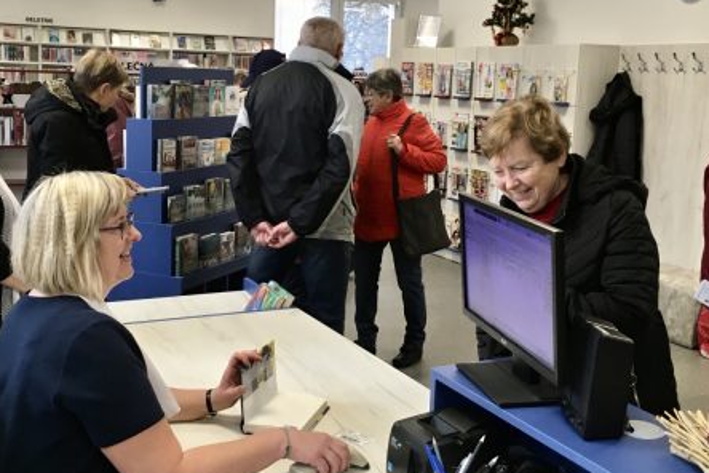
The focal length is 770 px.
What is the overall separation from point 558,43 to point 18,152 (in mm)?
4472

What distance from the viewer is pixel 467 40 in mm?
7302

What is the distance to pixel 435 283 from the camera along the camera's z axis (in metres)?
6.23

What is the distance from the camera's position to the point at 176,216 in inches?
151

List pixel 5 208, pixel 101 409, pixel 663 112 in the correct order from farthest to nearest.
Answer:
pixel 663 112, pixel 5 208, pixel 101 409

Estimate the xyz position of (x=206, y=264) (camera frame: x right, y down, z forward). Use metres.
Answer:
(-0.78, 0.15, 4.07)

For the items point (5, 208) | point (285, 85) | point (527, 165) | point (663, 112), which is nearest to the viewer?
point (527, 165)

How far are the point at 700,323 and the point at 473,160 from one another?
2600 millimetres

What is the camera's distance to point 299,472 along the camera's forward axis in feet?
5.18

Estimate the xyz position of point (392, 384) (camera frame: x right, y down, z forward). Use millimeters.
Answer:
(100, 395, 2096)

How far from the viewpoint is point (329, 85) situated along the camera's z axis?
10.6ft

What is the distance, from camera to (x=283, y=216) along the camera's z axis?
3324mm

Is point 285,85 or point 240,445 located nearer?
point 240,445

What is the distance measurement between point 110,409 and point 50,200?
16.3 inches

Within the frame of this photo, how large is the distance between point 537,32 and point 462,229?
17.2ft

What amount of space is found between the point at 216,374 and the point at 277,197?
4.32 ft

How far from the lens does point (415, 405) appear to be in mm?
1981

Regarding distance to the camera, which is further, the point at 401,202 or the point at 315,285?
the point at 401,202

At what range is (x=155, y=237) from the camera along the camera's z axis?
379cm

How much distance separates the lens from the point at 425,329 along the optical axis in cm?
494

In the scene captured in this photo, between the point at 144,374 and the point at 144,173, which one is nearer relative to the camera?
the point at 144,374

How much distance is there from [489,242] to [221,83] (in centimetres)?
305

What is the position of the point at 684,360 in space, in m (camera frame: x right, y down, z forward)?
(1.93, 0.72, 4.62)
